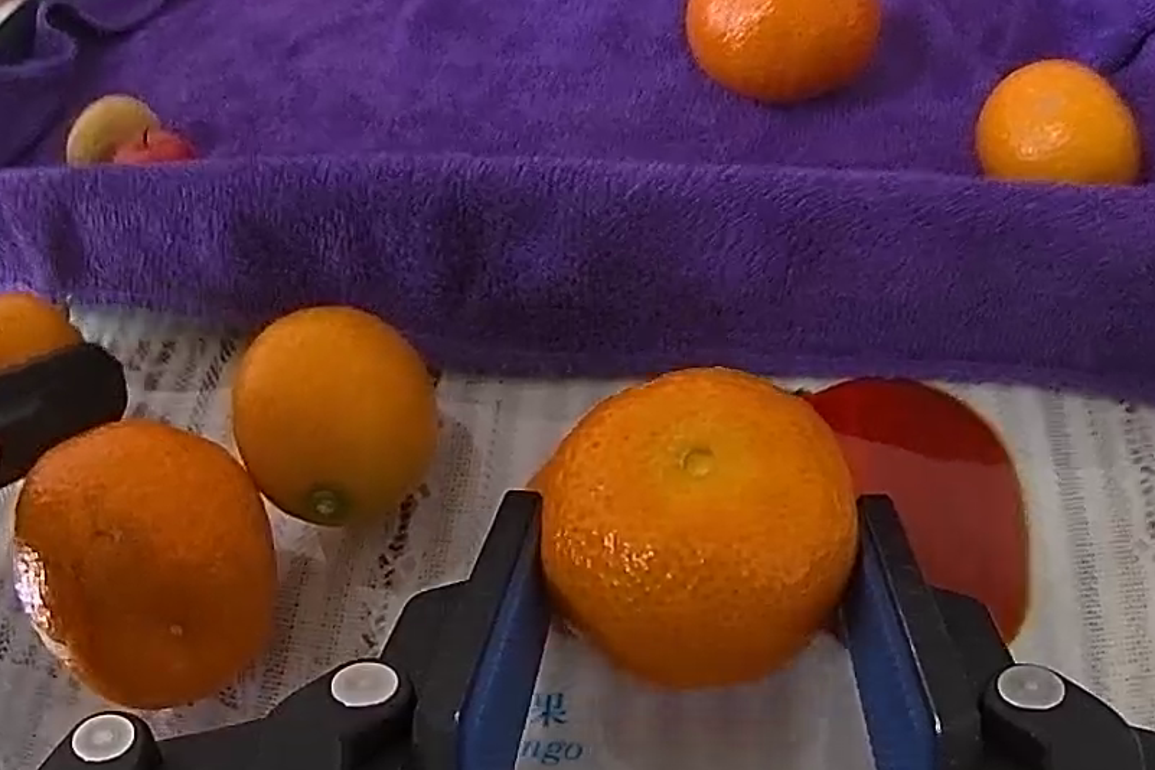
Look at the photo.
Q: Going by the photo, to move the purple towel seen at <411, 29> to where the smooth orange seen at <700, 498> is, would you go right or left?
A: right
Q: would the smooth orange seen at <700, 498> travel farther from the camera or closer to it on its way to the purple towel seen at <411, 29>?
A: farther
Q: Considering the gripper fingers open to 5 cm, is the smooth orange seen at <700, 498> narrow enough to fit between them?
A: yes
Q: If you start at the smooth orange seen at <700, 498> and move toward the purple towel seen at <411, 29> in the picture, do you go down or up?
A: up
